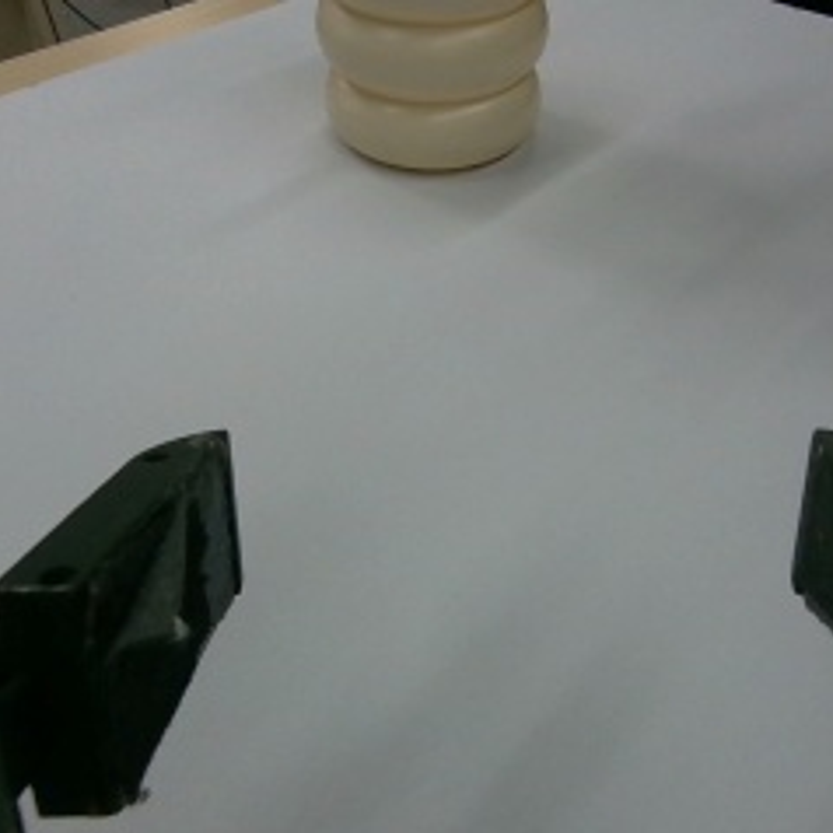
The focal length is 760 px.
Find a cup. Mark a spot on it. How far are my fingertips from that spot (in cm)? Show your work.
Where the fingertips would meet: at (523, 470), depth ≈ 11.4 cm
Cup: at (432, 78), depth ≈ 31.0 cm
Ahead = object depth - fingertip depth = 31.0 - 11.4 = 19.6 cm
Right of the fingertips ≈ -2.1 cm
Down from the fingertips ≈ -14.7 cm
Straight-line distance = √(ahead² + right² + down²) = √(19.6² + (-2.1)² + (-14.7)²) = 24.6 cm
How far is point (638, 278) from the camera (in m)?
0.303
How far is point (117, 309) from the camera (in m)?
0.279
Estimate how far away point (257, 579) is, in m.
0.206
